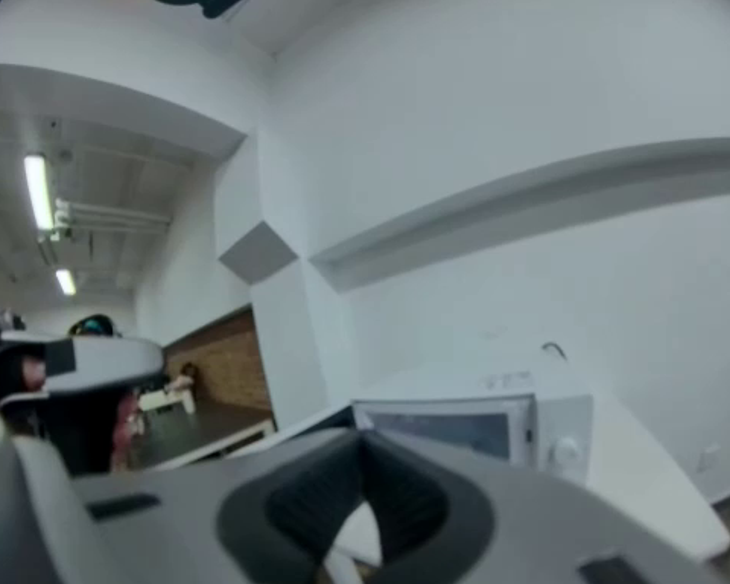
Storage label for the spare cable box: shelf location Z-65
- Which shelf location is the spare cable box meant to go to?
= The spare cable box goes to shelf location Z-65.
- what is the distance from camera to pixel 368,233 minus the distance to the microwave at 485,426
Give it in mm. Leave out the unit.
= 498
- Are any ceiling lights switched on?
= Yes, there are bright lights glowing on the ceiling at the left.
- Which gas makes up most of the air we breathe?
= Nitrogen
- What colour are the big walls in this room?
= The walls are white.
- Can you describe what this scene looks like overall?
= This is a wide, curved view of an indoor space with plain pale walls and a recessed ledge. An appliance with a dark window sits on a light surface near the bottom, and dark and pale parts of the gripper fill the foreground. On the left, the view opens into another area with a pale ceiling and a dark tabletop.
- Is pixel 207,161 or is pixel 309,269 the farther one from the camera?
= pixel 207,161
- How far away from the viewer does pixel 464,192 sit? Give it in mm. Leave out the unit.
= 623
- Please estimate how far pixel 368,233 lies from the microwave at 485,426. Give it in mm. Leave out the unit.
= 678
